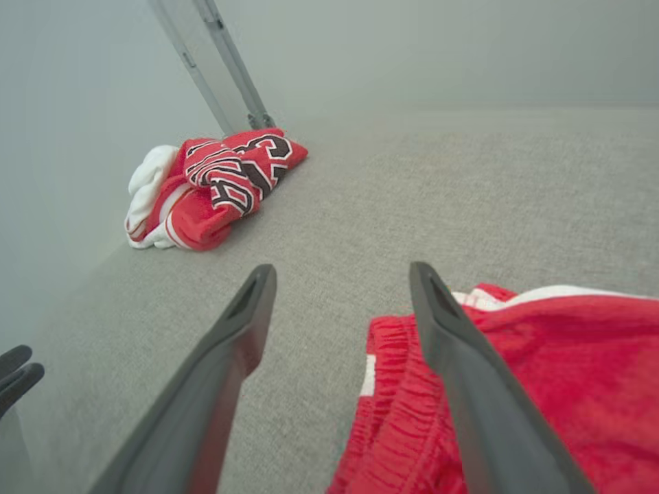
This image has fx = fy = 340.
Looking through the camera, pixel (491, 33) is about 20.7 inches away.
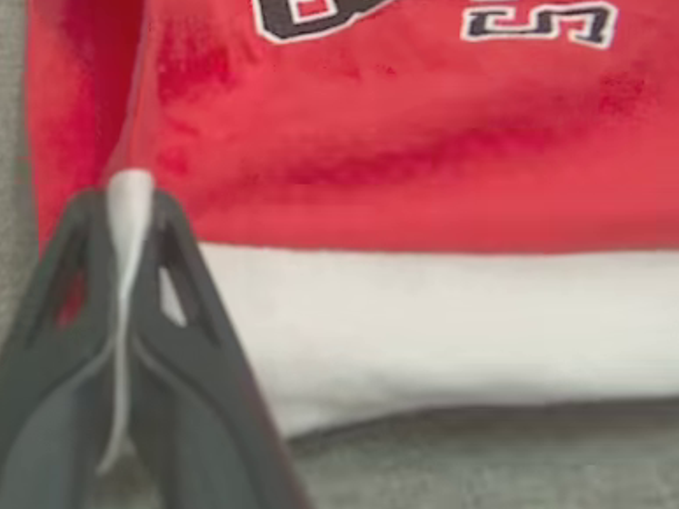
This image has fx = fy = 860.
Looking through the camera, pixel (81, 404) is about 2.9 inches away.
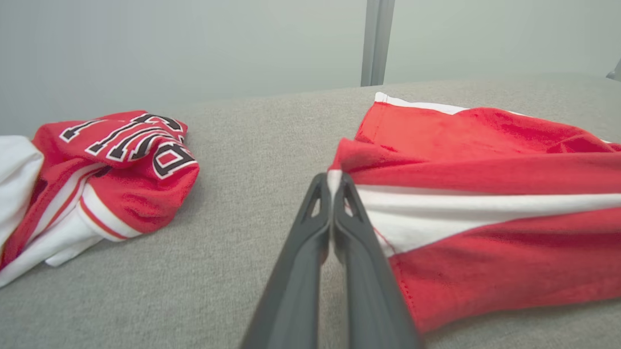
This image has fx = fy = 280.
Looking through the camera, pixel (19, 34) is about 21.4 inches away.
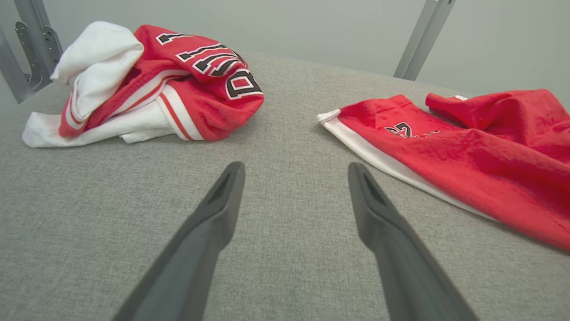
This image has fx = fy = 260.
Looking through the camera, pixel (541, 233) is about 7.9 inches away.
